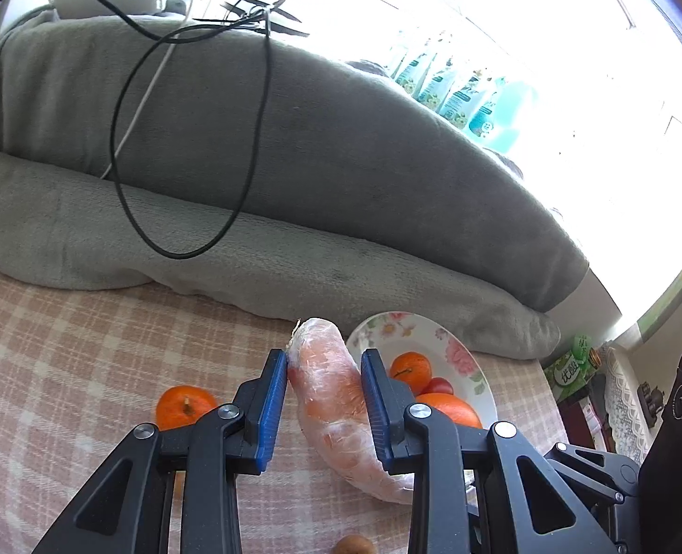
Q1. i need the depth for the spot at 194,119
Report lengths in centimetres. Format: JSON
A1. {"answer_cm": 15.6}

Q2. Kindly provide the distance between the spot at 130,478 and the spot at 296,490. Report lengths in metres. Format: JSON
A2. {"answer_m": 0.143}

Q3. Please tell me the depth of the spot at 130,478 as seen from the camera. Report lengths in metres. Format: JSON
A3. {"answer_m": 0.042}

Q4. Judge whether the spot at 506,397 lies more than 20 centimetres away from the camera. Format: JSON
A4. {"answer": true}

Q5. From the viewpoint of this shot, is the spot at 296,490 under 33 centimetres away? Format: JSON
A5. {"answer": true}

